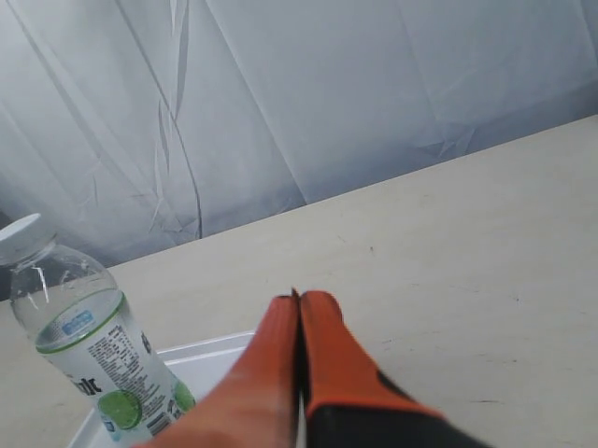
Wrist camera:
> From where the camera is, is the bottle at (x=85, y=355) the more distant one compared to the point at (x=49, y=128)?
nope
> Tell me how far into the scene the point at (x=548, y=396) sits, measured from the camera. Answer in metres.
around 0.307 metres
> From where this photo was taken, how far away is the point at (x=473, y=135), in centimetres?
around 70.1 centimetres
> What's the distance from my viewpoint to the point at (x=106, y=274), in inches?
around 14.2 inches
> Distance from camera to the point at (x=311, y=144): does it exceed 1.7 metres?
nope
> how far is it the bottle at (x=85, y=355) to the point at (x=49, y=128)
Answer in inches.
around 22.7 inches
